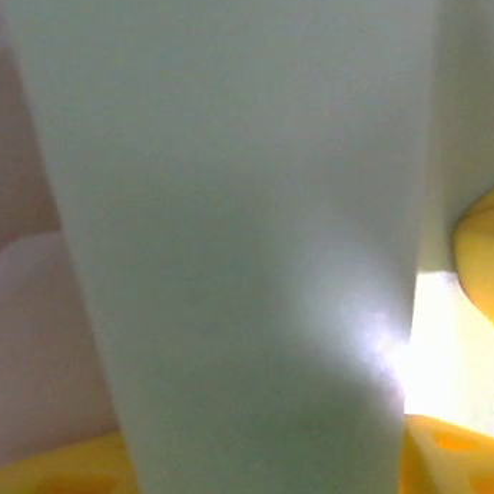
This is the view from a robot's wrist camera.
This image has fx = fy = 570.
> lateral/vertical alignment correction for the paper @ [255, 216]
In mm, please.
Roughly 4 mm left and 50 mm up.
